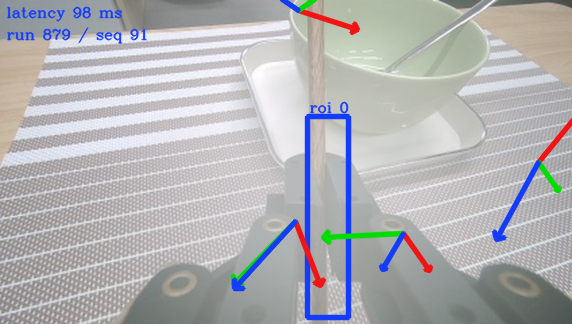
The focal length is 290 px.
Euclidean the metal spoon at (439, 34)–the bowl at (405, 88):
8.2 cm
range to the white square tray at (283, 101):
22.4 cm
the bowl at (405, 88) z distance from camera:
14.7 cm
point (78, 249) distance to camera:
14.7 cm
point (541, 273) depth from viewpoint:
15.5 cm
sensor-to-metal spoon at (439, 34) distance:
19.7 cm
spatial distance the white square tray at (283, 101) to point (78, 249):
15.7 cm
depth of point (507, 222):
17.4 cm
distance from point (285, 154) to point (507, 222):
14.1 cm
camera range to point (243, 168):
18.6 cm
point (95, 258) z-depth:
14.4 cm
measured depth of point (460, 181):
19.1 cm
